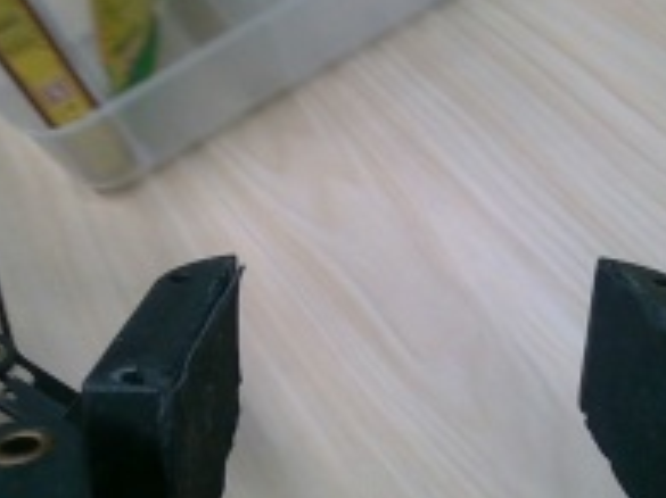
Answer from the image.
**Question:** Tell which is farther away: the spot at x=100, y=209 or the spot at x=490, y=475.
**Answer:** The spot at x=100, y=209 is further.

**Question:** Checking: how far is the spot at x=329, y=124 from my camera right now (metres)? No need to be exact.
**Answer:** The spot at x=329, y=124 sits about 0.34 m away.

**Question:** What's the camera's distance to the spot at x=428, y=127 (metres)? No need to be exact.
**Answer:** Approximately 0.33 m.

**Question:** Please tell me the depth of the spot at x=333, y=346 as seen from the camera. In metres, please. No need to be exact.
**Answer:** 0.28 m.

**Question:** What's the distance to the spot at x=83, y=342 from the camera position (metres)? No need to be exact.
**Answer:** 0.30 m or so.

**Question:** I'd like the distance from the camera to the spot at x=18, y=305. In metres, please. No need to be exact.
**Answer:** Estimated at 0.32 m.

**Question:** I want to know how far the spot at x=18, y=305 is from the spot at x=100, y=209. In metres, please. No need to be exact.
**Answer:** roughly 0.06 m

